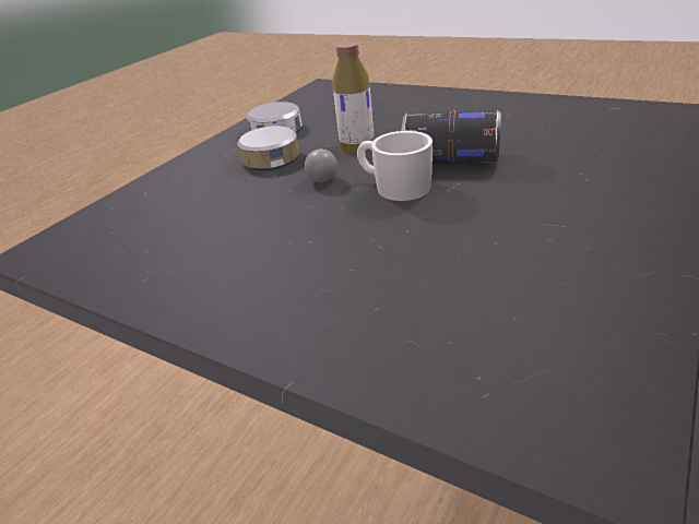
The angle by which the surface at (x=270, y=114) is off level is 1 degree.
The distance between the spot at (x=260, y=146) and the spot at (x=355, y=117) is 5 inches.
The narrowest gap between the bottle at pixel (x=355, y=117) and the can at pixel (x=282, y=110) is 4 inches.
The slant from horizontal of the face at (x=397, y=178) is 87 degrees.
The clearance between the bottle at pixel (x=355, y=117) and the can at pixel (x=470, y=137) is 2 inches.
